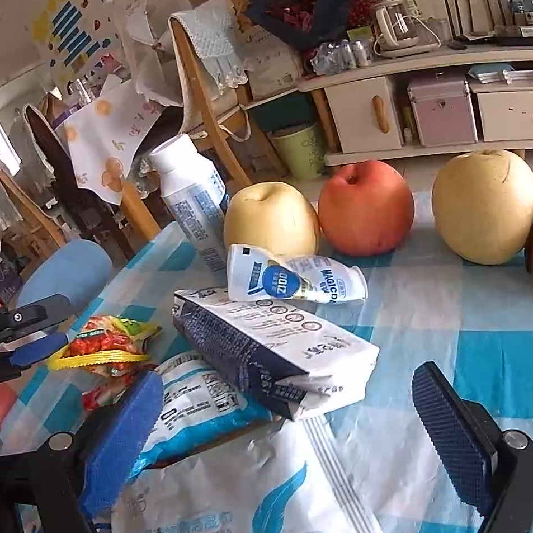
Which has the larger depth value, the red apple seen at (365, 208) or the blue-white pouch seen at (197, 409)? red apple
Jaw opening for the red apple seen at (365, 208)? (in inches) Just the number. 2.9
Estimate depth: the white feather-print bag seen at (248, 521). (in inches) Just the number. 4.7
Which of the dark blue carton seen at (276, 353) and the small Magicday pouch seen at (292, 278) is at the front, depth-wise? dark blue carton
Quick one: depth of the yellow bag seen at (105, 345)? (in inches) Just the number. 8.9
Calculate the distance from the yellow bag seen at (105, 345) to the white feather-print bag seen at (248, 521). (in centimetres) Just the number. 16.7
